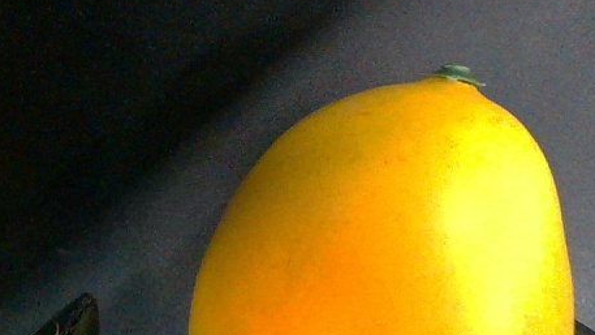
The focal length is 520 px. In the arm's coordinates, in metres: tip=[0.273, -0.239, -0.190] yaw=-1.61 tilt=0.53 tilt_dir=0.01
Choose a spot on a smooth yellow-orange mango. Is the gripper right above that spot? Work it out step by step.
Smooth yellow-orange mango: at (382, 318)
Where the gripper would land: (309, 316)
Offset right in the image ~ 0.007 m
Offset up in the image ~ 0.008 m
Image right, in the arm's axes = (cos(yaw), sin(yaw)) = (cos(-1.61), sin(-1.61)) = (-0.039, -0.999)
Image up, in the arm's axes = (-sin(yaw), cos(yaw)) = (0.999, -0.039)
Move = offset right * image right + offset up * image up = 0.007 * (-0.039, -0.999) + 0.008 * (0.999, -0.039) = (0.008, -0.007) m
Target = tip + move = (0.273, -0.239) + (0.008, -0.007) = (0.281, -0.246) m
Length of the move = sqrt(0.008**2 + (-0.007)**2) = 0.011 m
Lined up (within 0.02 m)? 0.011 < 0.02, so yes
